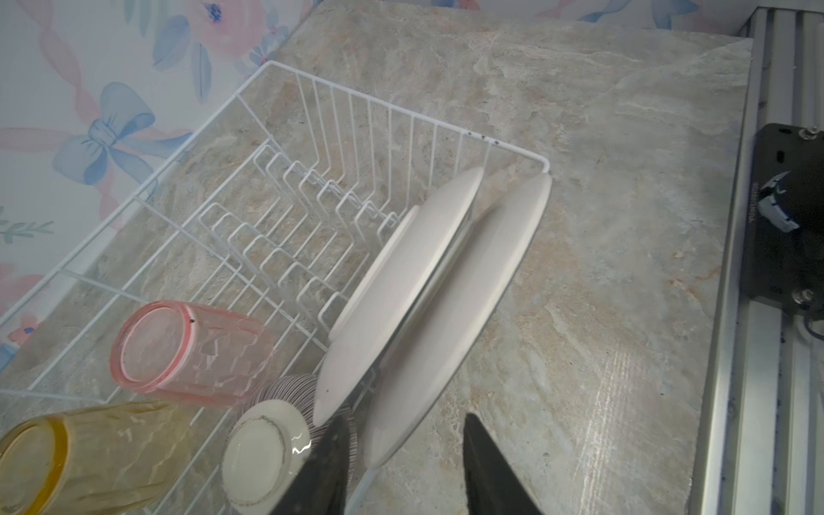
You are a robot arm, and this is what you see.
### To get the pink tumbler farther from the gripper, should someone slide it left or right in the camera image? Return JSON.
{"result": "left"}

### To fix the centring error on the pink tumbler, should the camera be rotated left or right? Return JSON.
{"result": "left"}

